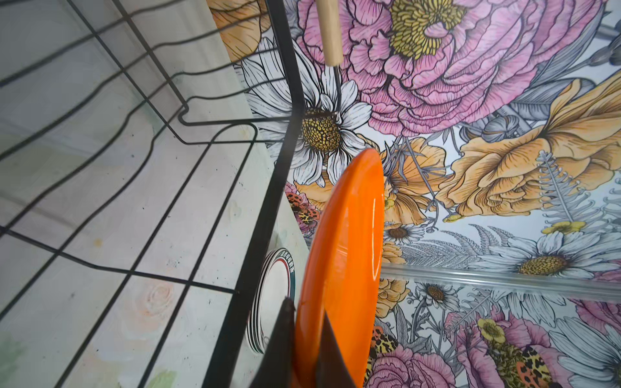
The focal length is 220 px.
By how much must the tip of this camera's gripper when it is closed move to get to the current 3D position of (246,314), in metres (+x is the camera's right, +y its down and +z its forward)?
(-0.031, 0.017, 0.030)

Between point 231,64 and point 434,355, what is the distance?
863mm

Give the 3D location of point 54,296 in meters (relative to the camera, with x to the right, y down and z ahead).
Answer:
(-0.184, 0.076, 0.161)

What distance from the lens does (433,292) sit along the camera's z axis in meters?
0.729

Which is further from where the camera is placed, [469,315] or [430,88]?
[469,315]

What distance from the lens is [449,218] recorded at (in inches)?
22.11

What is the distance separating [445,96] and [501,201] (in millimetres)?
306

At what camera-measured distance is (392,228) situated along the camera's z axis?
0.635 meters

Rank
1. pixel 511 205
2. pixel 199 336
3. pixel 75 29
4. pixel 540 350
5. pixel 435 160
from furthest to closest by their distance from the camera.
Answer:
1. pixel 540 350
2. pixel 511 205
3. pixel 435 160
4. pixel 199 336
5. pixel 75 29

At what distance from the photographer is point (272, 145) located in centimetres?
49.6

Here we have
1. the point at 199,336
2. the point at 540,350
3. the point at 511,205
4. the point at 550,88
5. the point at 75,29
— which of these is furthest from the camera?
the point at 540,350

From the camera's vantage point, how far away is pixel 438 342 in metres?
0.646

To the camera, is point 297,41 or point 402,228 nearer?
point 297,41

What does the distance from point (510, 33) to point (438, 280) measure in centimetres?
69.5

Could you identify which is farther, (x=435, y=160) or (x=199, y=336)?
(x=435, y=160)

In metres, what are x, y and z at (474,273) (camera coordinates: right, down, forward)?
(0.565, 0.265, 0.714)

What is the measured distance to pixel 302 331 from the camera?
0.070 meters

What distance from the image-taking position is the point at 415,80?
0.345 meters

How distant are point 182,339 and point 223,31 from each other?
41.3cm

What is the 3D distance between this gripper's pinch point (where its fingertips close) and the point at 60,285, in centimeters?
19.6

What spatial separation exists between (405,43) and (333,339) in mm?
367

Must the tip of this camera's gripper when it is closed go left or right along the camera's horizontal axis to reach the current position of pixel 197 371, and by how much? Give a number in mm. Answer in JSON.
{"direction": "left", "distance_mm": 138}

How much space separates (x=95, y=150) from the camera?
0.610 feet

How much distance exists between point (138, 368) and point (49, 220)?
0.160 m

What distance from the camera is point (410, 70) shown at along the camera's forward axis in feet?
1.102

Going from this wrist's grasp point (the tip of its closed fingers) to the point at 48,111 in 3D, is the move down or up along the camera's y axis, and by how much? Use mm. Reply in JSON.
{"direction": "up", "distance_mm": 102}

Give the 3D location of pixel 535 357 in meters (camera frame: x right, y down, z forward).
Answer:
(0.619, 0.424, 0.580)
